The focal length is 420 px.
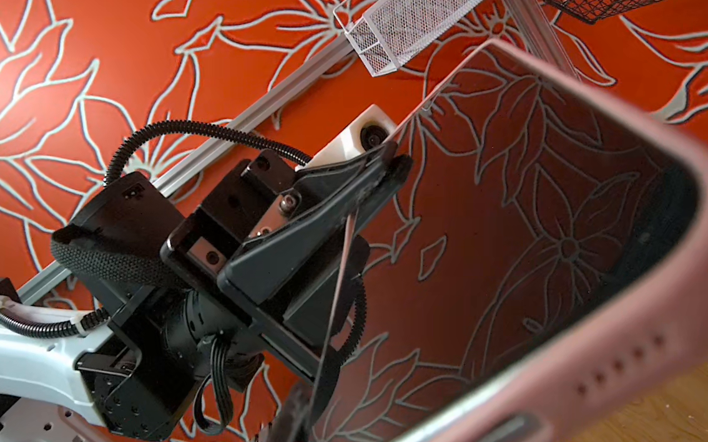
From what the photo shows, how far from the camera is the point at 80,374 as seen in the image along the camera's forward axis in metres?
0.281

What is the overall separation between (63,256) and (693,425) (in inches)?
18.94

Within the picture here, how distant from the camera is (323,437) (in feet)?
0.250

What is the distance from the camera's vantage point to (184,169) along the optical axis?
65.9 cm

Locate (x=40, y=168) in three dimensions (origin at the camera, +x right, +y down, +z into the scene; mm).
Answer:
(-483, -78, 639)

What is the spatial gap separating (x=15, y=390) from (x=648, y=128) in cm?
40.3

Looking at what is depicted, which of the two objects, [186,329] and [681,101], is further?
[681,101]

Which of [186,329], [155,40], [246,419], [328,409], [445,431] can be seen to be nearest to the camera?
[445,431]

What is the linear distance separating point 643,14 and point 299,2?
0.505 meters

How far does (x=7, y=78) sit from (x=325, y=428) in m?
0.772

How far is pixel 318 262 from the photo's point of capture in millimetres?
172

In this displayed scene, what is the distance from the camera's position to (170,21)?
625mm

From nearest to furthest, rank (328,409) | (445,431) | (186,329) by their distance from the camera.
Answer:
(445,431) → (328,409) → (186,329)

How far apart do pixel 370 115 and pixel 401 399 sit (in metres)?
0.201

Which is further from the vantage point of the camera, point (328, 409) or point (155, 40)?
point (155, 40)

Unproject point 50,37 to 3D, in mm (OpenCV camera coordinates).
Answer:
(-459, -262, 601)

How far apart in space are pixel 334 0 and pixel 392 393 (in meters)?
0.703

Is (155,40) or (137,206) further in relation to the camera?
(155,40)

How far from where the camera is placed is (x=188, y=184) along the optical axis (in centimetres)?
67.5

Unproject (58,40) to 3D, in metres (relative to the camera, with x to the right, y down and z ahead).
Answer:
(-0.449, -0.258, 0.603)

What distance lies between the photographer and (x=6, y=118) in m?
0.615

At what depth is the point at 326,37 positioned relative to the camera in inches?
26.54

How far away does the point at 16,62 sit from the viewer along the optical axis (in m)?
0.600
